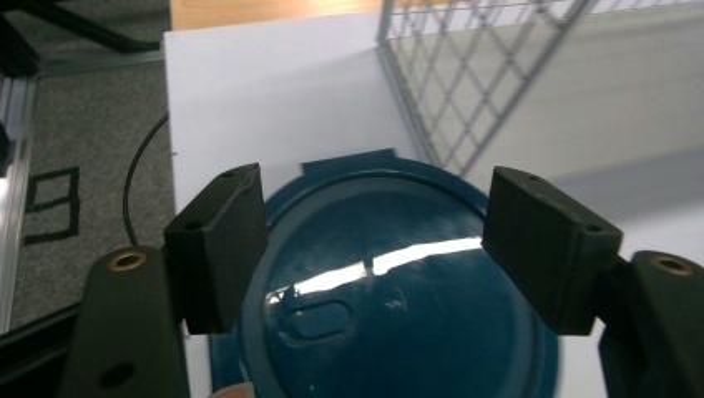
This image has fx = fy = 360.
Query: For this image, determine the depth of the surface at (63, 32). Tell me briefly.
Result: 114.6 cm.
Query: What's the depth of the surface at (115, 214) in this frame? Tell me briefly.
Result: About 89.2 cm.
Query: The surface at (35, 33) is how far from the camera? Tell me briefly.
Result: 112.8 cm from the camera.
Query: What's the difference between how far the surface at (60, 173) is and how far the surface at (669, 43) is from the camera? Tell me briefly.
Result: By about 58.7 cm.
